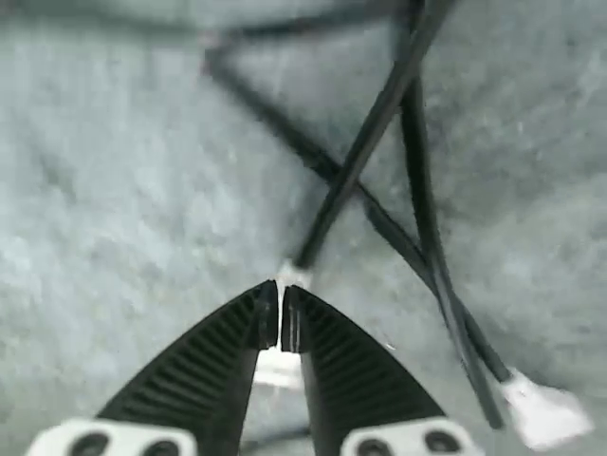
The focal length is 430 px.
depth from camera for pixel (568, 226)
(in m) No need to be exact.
0.12

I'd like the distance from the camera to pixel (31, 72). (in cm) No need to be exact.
10

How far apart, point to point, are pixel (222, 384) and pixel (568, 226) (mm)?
102

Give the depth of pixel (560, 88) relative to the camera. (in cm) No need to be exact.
10

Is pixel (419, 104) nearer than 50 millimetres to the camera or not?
No.

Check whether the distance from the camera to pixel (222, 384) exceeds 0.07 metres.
Yes.

